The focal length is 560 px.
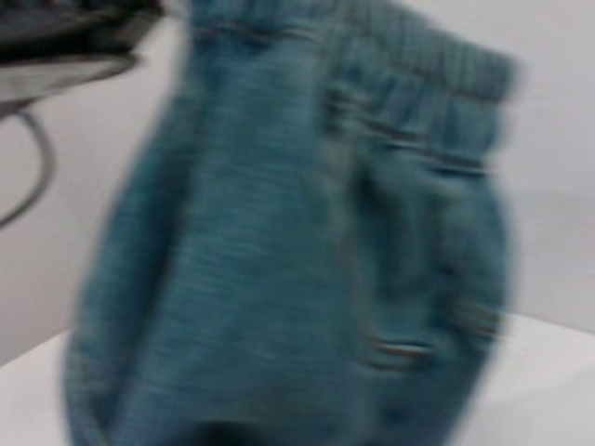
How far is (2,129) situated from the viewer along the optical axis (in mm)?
733

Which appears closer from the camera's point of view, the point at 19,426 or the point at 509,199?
the point at 509,199

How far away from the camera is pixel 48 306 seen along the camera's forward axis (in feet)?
2.572

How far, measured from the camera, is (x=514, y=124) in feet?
1.098

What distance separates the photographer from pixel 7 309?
0.753 m

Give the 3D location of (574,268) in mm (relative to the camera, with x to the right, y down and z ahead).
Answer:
(170, 28, 359)

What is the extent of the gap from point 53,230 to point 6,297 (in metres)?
0.105

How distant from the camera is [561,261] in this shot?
0.363 m

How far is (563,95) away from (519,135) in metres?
0.038

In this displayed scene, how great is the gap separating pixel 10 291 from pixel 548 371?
66.9 cm

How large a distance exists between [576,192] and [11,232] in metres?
0.683

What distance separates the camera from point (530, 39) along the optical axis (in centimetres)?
29.9

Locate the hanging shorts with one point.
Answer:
(280,280)

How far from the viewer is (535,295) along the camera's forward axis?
39.5cm

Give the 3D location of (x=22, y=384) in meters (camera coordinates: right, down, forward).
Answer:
(-0.284, 0.162, 0.575)

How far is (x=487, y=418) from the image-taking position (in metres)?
0.340

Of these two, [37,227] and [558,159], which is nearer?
[558,159]

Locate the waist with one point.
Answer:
[418,84]

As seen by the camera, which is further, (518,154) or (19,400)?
(19,400)
